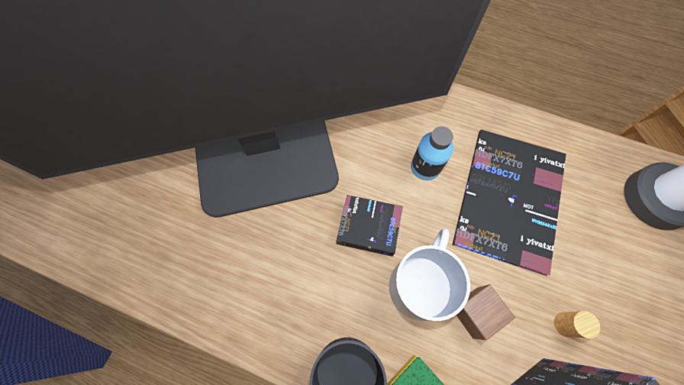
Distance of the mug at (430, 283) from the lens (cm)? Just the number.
50.4

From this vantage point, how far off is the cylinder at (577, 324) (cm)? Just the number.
44.6

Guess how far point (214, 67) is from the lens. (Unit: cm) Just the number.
36.4

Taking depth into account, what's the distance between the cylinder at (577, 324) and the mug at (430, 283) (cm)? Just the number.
18.7

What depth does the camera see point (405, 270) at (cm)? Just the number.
51.0

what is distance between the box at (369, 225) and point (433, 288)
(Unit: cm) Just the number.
12.8

